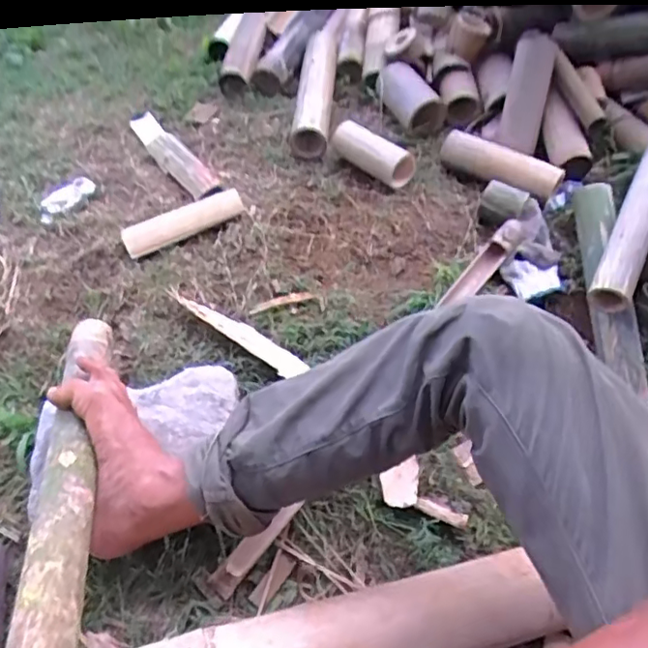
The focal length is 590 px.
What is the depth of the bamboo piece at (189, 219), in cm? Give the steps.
Edge pixels: (124, 246), (241, 199)
Real size ≈ 20.4 cm
Apparent size = √((241 − 124)² + (246 − 199)²) = 126 px
Depth = focal length × real size ÷ apparent size = 590 × 20.4 ÷ 126 = 95.5 cm
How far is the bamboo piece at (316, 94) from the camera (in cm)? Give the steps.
Edge pixels: (326, 31), (304, 159)
Real size ≈ 25.9 cm
Apparent size = √((326 − 304)² + (159 − 31)²) = 130 px
Depth = focal length × real size ÷ apparent size = 590 × 25.9 ÷ 130 = 117.5 cm
